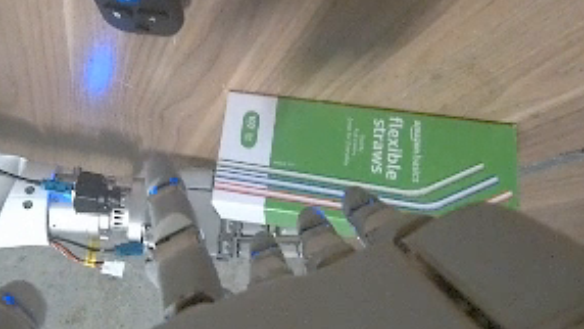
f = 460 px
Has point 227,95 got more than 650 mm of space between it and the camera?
no
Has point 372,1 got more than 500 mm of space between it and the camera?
no
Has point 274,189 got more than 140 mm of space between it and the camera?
yes
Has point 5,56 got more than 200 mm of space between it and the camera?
yes
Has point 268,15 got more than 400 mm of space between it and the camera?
no
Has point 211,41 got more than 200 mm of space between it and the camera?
yes
